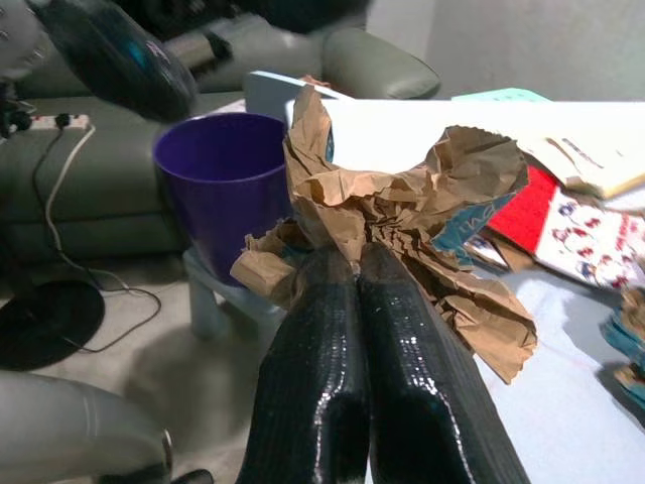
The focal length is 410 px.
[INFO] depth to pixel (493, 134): 0.115 m
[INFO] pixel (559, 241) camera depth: 0.317 m
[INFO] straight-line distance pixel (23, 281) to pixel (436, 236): 1.128 m
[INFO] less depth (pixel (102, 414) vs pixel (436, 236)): pixel (436, 236)
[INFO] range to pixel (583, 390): 0.241 m
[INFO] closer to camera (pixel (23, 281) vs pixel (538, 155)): pixel (538, 155)
